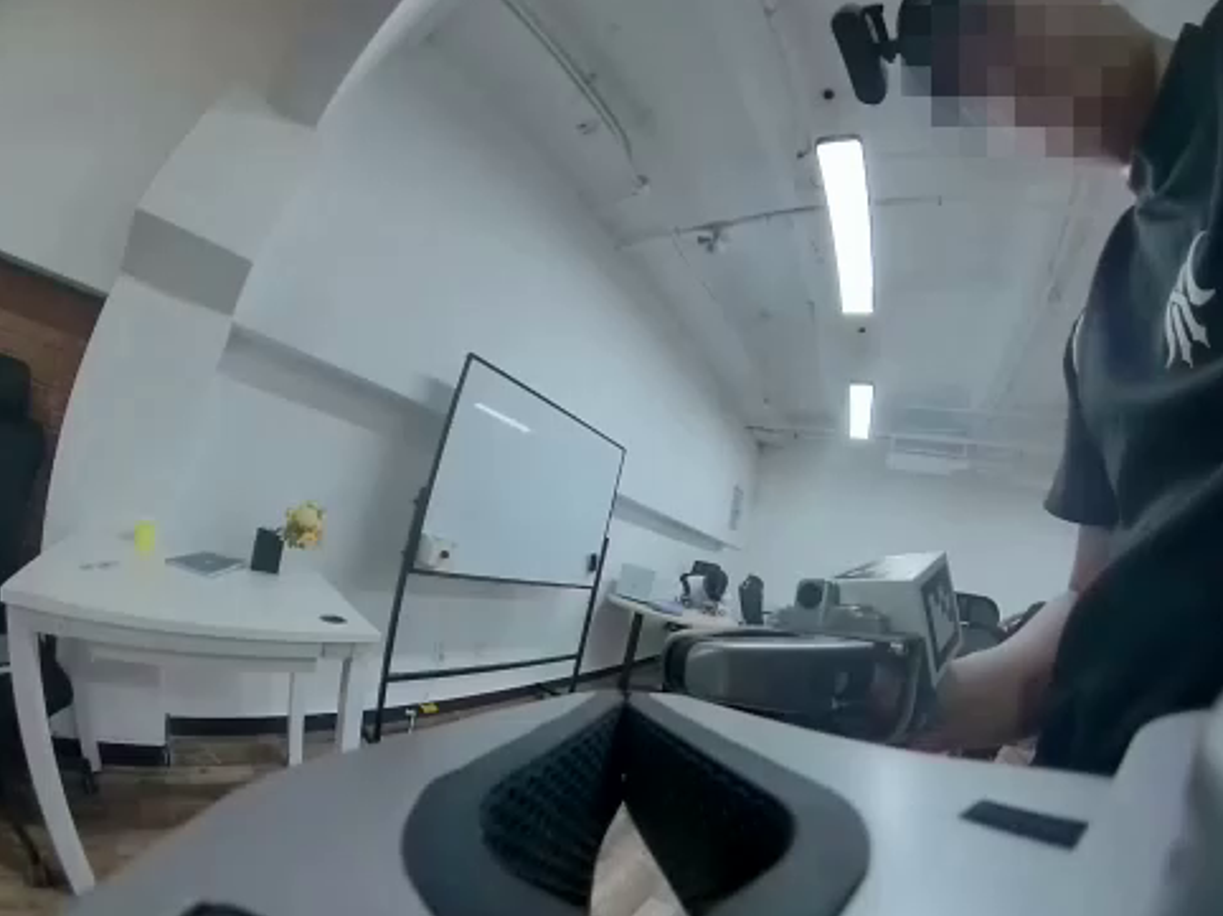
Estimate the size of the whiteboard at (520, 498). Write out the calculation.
Real size ≈ 86.0 cm
Opposite edges: (500, 579), (545, 402)
Apparent size = √((545 − 500)² + (579 − 402)²) = 183 px
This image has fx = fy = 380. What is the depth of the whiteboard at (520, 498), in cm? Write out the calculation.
Depth = focal length × real size / apparent size = 380 × 86.0 / 183 = 178.6 cm
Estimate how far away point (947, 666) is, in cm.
19.3
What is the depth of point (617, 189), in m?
1.866
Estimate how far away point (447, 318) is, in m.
1.453
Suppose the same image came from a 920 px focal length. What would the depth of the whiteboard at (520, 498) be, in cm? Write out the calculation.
Depth = focal length × real size / apparent size = 920 × 86.0 / 183 = 432.3 cm
